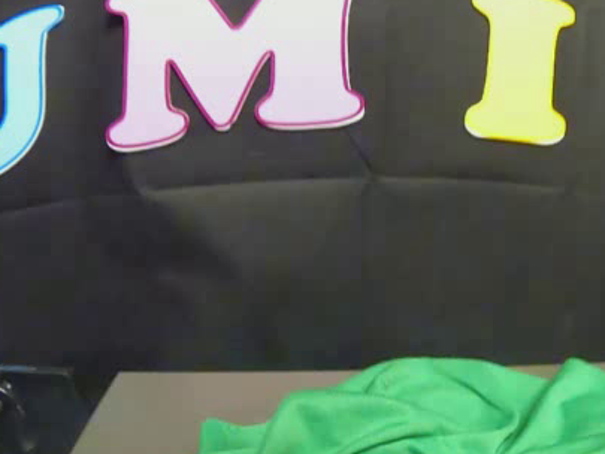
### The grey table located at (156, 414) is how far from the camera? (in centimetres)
27.0

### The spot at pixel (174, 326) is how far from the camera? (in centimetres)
74.9

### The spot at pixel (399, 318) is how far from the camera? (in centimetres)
75.9

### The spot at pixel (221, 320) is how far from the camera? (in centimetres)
74.9

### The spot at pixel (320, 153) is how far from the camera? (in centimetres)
68.9

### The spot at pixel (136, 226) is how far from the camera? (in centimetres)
70.6

